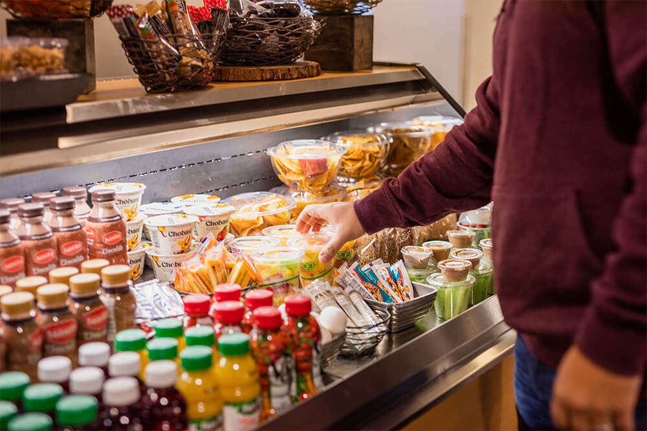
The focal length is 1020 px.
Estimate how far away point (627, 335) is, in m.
1.460
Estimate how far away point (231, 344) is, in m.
1.618
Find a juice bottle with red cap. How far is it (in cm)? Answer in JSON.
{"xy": [270, 360], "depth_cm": 168.2}
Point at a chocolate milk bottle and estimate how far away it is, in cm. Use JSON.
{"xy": [106, 229], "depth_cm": 188.1}
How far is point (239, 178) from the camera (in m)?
2.472
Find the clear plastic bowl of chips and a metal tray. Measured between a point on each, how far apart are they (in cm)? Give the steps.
Clear plastic bowl of chips: pixel (306, 163), depth ~ 232.8 cm
Metal tray: pixel (408, 307), depth ~ 205.1 cm
Difference across the image ~ 36.9 cm
Depth difference = 232.8 - 205.1 = 27.7 cm
Total distance = sqrt(difference across the image**2 + depth difference**2) = sqrt(36.9**2 + 27.7**2) = 46.1 cm
